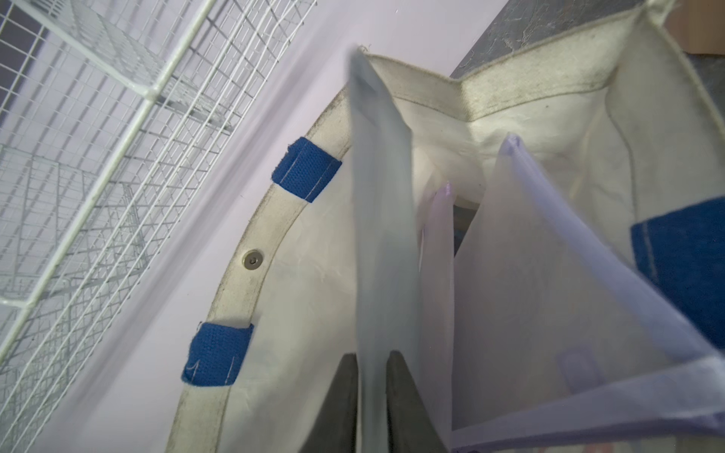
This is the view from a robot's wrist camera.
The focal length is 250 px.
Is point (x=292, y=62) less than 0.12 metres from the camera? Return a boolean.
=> false
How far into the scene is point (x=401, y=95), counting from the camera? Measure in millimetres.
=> It's 157 millimetres away.
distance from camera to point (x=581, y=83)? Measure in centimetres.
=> It's roughly 10.9 centimetres from the lens.
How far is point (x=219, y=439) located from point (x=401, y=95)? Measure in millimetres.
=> The distance is about 242 millimetres.
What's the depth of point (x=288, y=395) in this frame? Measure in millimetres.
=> About 213 millimetres.
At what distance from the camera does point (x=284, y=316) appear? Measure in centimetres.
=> 21.2 centimetres or so.
